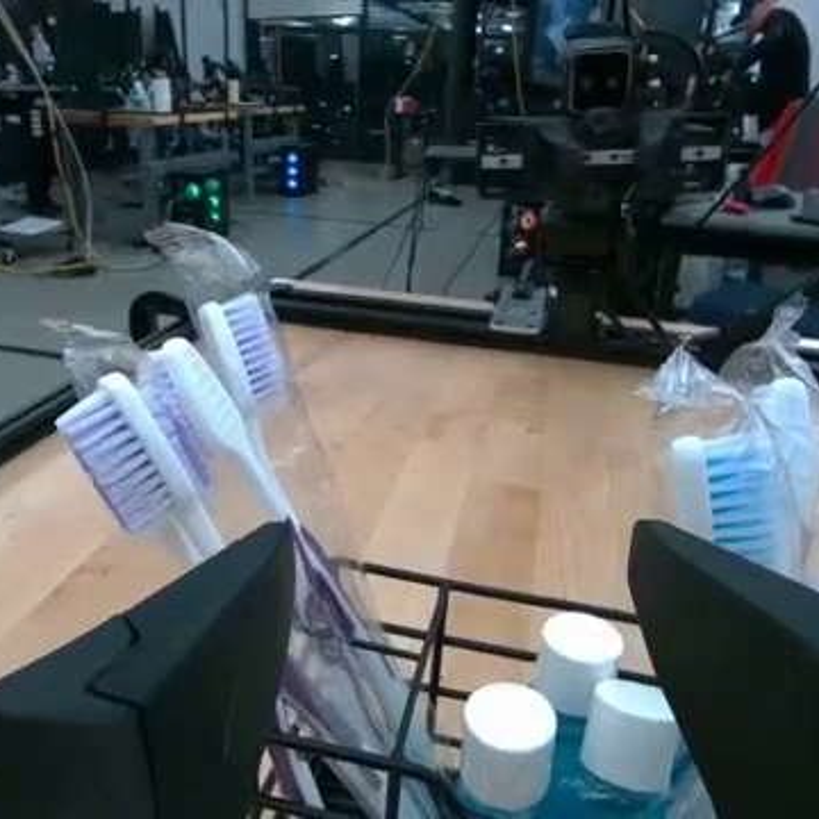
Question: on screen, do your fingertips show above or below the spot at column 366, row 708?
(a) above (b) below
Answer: (a) above

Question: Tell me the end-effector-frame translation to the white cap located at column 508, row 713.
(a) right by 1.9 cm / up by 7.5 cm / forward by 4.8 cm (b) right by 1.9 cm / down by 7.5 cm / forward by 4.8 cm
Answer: (b) right by 1.9 cm / down by 7.5 cm / forward by 4.8 cm

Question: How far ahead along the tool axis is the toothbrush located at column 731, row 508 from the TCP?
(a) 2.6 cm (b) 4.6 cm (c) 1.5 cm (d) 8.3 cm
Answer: (b) 4.6 cm

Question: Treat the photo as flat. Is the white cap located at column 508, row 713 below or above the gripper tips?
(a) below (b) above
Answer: (a) below

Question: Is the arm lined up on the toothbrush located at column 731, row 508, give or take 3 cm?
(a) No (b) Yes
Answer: (a) No

